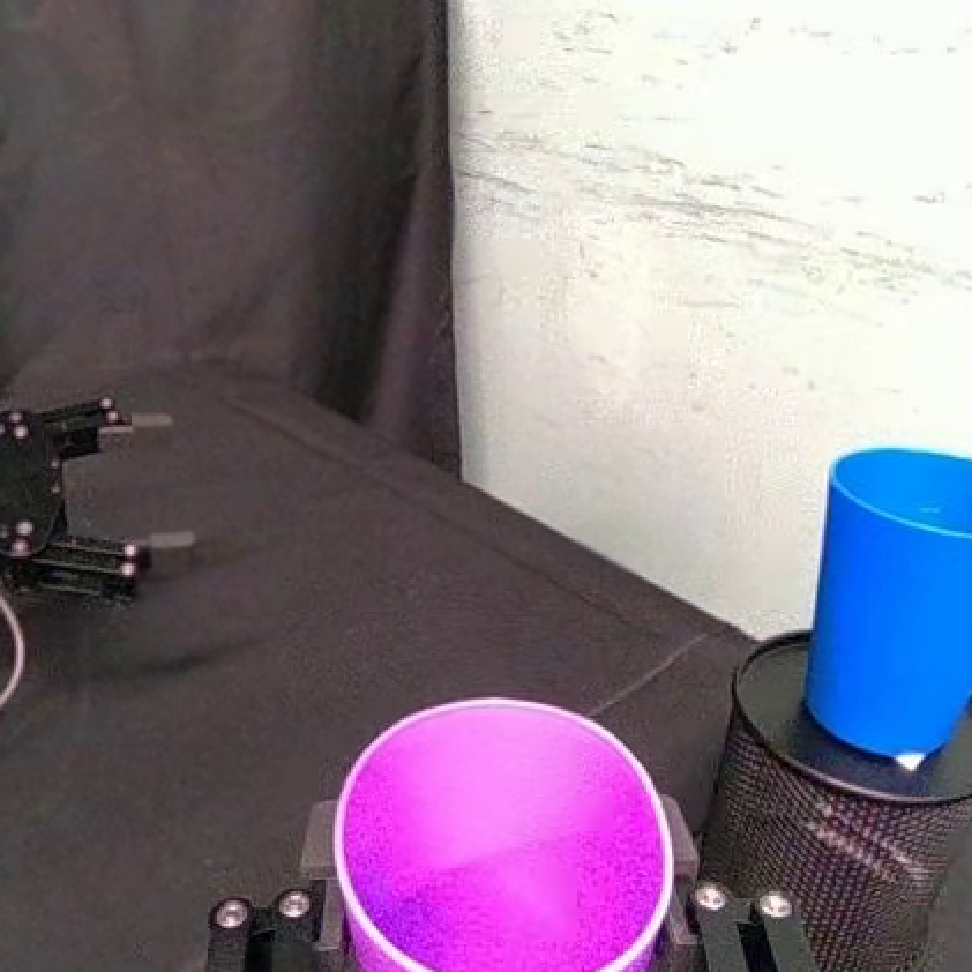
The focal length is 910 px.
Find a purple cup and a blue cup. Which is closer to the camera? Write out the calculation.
Purple cup: pixel (504, 857), depth ≈ 17.1 cm
Blue cup: pixel (940, 541), depth ≈ 23.7 cm
Compare the depths: 17.1 < 23.7
Closer to the camera: purple cup
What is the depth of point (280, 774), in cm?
40.4
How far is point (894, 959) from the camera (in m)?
0.308
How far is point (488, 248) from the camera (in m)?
0.986
